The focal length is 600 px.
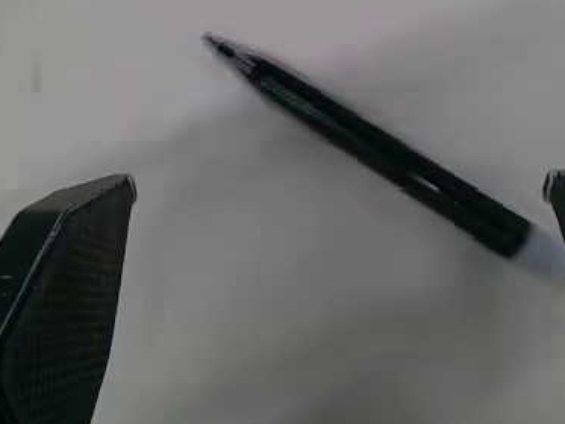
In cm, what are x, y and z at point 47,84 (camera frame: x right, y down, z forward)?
(-6.6, -3.6, 16.3)

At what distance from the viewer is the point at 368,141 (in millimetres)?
164

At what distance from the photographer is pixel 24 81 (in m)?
0.16

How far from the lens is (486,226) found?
0.15 m

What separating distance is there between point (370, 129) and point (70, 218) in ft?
0.35

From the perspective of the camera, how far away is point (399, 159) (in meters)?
0.16

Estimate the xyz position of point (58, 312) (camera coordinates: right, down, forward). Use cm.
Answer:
(-2.6, 1.2, 7.0)

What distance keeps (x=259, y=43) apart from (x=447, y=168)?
67 mm

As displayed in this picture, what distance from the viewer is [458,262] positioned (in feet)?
0.51

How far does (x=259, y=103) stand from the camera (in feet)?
0.56

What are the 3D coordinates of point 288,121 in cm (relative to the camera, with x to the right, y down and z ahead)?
(0.2, -2.6, 16.9)

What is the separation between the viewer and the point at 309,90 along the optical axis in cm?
17.0

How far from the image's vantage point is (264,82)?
0.557ft

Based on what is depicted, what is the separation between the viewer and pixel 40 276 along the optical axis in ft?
0.21
